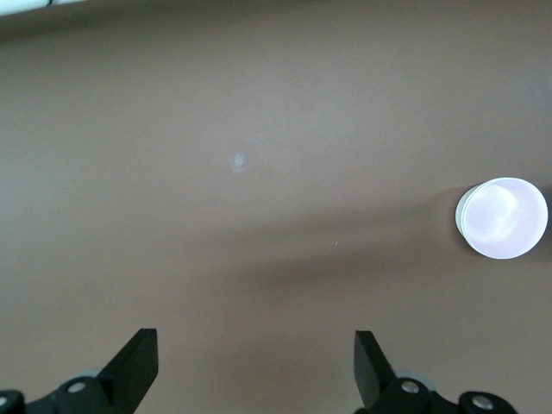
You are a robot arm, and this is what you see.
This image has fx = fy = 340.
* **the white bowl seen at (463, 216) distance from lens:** 50.4 centimeters
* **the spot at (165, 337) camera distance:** 57.6 centimeters
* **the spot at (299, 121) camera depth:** 52.1 centimeters
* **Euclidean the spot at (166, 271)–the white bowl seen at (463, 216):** 48.3 centimeters
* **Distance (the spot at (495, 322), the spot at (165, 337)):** 55.7 centimeters
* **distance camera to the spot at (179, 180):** 54.1 centimeters
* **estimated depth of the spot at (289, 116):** 52.1 centimeters
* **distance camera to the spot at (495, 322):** 54.7 centimeters
